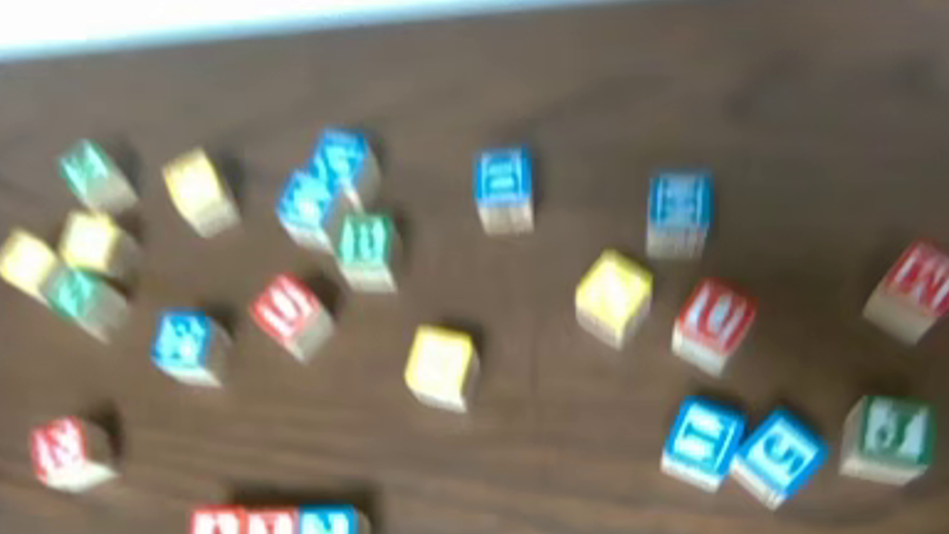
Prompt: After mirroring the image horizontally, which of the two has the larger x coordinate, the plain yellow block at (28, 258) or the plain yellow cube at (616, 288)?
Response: the plain yellow block

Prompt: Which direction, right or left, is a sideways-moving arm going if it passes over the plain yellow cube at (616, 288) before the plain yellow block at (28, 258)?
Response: left

